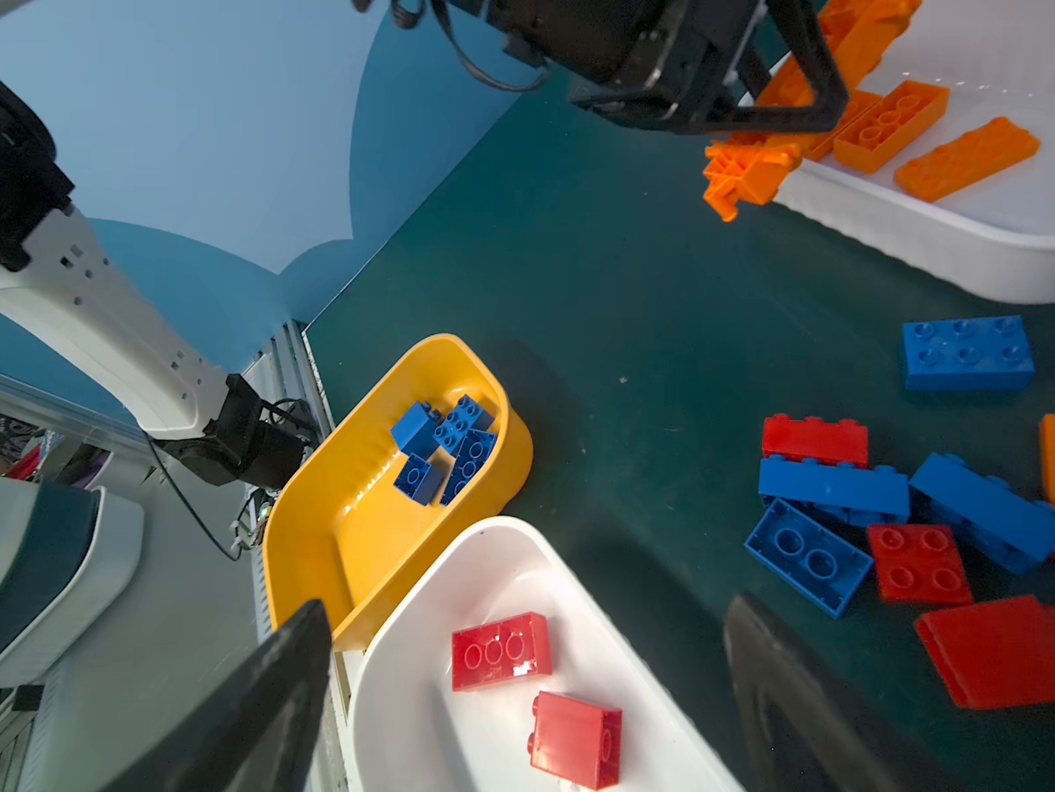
Looking through the camera, which side of the blue brick at pixel (795, 547) does the red block at pixel (1002, 655) sit on, right or left? right
To slide the blue brick at pixel (795, 547) toward the red block at pixel (1002, 655), which way do I push it, left or right, from the camera's view? right
